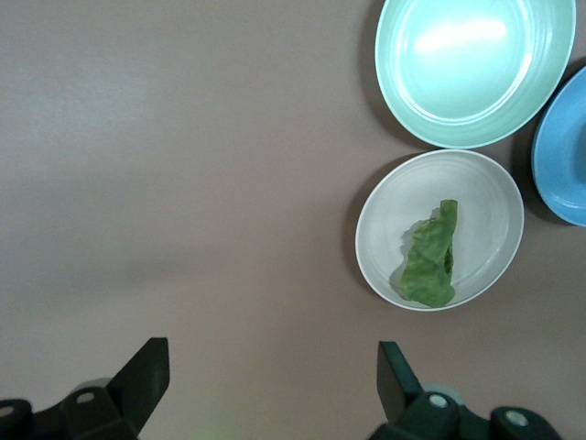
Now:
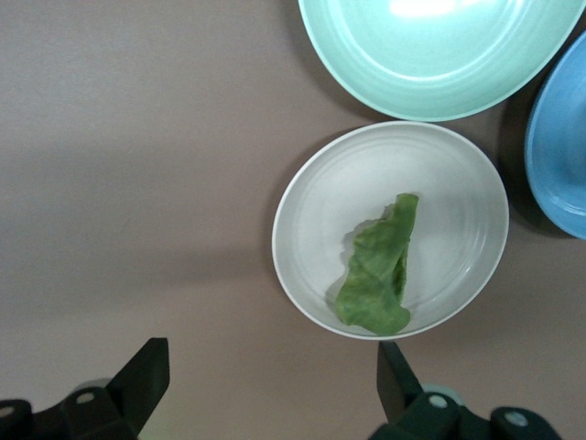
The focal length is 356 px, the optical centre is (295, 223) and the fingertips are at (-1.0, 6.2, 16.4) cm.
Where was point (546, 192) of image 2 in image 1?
[549, 193]
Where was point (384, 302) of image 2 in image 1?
[439, 279]
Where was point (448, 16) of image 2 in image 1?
[473, 76]
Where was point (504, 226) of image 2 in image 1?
[520, 220]
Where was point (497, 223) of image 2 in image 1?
[515, 218]
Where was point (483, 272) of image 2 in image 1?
[507, 255]
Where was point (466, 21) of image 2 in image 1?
[486, 79]
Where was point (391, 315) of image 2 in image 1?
[444, 289]
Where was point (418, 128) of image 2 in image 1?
[456, 153]
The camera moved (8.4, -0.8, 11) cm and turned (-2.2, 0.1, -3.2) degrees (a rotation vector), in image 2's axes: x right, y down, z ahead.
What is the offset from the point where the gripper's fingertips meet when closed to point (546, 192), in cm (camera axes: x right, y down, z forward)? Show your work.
Match in image 1: (549, 193)
Lens distortion: small
Without the rotation = (549, 193) rotated by (2.2, -0.1, 3.2) degrees = (551, 194)
Parallax in x = 551 - 546 = 5 px, too small to triangulate
Depth ≈ 28.9 cm
Right of the camera ≈ 20.6 cm
Down from the camera ≈ -2.5 cm
Offset = (right, down, depth) - fingertips = (20.6, -2.5, 28.9) - (-1.0, 6.2, 16.4) = (21.6, -8.7, 12.5) cm
Between the fingers? no
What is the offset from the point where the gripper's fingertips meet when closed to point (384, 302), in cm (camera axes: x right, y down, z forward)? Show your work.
Match in image 1: (439, 279)
Lens distortion: small
Without the rotation = (439, 279) rotated by (2.2, -0.1, 3.2) degrees = (435, 273)
Parallax in x = 435 - 384 = 51 px
Pixels from centre = 435 - 295 = 140 px
Depth = (focal length · move right - pixels from centre · move ahead) / parallax = (356 · 8.4 - 140 · 11) / 51 = (2990.4 - 1540) / 51 = 1450.4 / 51 = 28.4 cm
Right of the camera = (x - centre x) · depth / focal length = (384 - 295) · 28.4 / 356 = 7.1 cm
Down from the camera = (y - centre y) · depth / focal length = (302 - 223) · 28.4 / 356 = 6.3 cm
Offset = (right, down, depth) - fingertips = (7.1, 6.3, 28.4) - (-1.0, 6.2, 16.4) = (8.1, 0.1, 12.0) cm
Between the fingers? no
